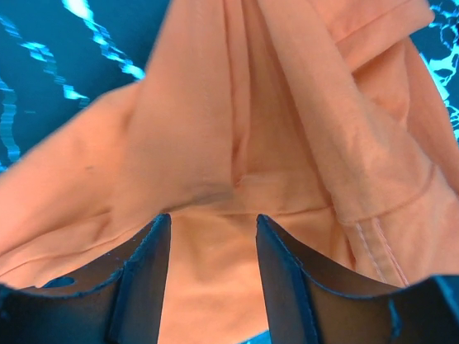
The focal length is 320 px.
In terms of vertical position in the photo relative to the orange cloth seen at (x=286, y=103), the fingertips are further down.
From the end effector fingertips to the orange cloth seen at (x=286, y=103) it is 7cm.
